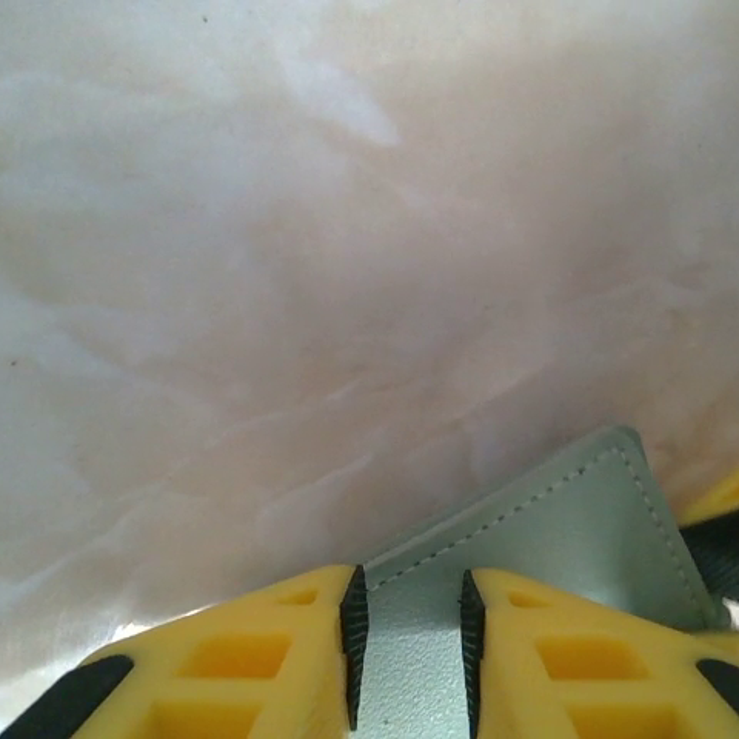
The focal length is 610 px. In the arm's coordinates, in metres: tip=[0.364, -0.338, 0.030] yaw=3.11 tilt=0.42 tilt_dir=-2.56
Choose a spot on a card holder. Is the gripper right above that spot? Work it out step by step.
Card holder: at (573, 531)
Where the gripper would land: (406, 585)
Error right in the picture ≈ 0.027 m
Error up in the picture ≈ 0.007 m
Picture right, in the arm's axes = (cos(yaw), sin(yaw)) = (cos(3.11), sin(3.11)) = (-1.000, 0.032)
Picture up, in the arm's axes = (-sin(yaw), cos(yaw)) = (-0.032, -1.000)
Move = error right × picture right + error up × picture up = 0.027 × (-1.000, 0.032) + 0.007 × (-0.032, -1.000) = (-0.027, -0.006) m
New position = tip + move = (0.364, -0.338) + (-0.027, -0.006) = (0.337, -0.344) m
Length of the move = √((-0.027)² + (-0.006)²) = 0.028 m
Lined up (within 0.02 m)? 0.028 ≥ 0.02, so no
